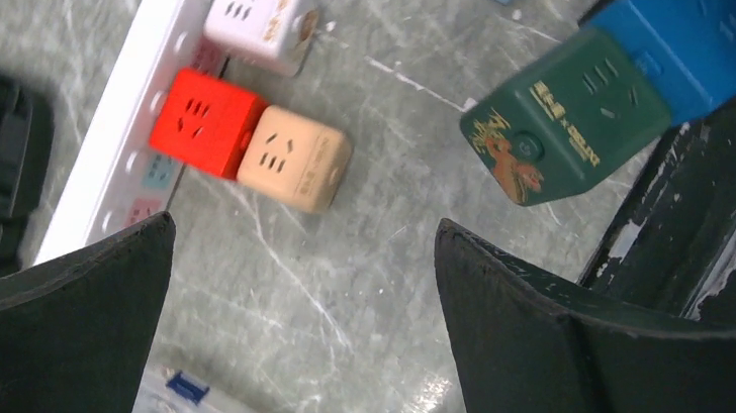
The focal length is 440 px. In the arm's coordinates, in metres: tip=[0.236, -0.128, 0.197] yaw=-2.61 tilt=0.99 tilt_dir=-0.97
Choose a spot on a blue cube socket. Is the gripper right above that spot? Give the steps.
Blue cube socket: pixel (678, 19)
Where the gripper would land: (342, 221)
Gap right in the picture ~ 0.146 m
Gap up in the picture ~ 0.082 m
Picture right, in the arm's axes = (cos(yaw), sin(yaw)) = (cos(-2.61), sin(-2.61)) = (-0.862, -0.507)
Picture up, in the arm's axes = (-sin(yaw), cos(yaw)) = (0.507, -0.862)
Move = gap right * picture right + gap up * picture up = 0.146 * (-0.862, -0.507) + 0.082 * (0.507, -0.862) = (-0.084, -0.145) m
Goal = tip + move = (0.236, -0.128) + (-0.084, -0.145) = (0.152, -0.273) m
Length of the move = sqrt((-0.084)**2 + (-0.145)**2) = 0.168 m
Lined up (within 0.02 m)? 0.168 >= 0.02, so no
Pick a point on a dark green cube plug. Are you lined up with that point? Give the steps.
Dark green cube plug: pixel (568, 119)
Where the gripper would land: (342, 221)
Gap right in the picture ~ 0.102 m
Gap up in the picture ~ 0.042 m
Picture right, in the arm's axes = (cos(yaw), sin(yaw)) = (cos(-2.61), sin(-2.61)) = (-0.862, -0.507)
Picture up, in the arm's axes = (-sin(yaw), cos(yaw)) = (0.507, -0.862)
Move = gap right * picture right + gap up * picture up = 0.102 * (-0.862, -0.507) + 0.042 * (0.507, -0.862) = (-0.067, -0.088) m
Goal = tip + move = (0.236, -0.128) + (-0.067, -0.088) = (0.169, -0.216) m
Length of the move = sqrt((-0.067)**2 + (-0.088)**2) = 0.111 m
Lined up (within 0.02 m)? 0.111 >= 0.02, so no
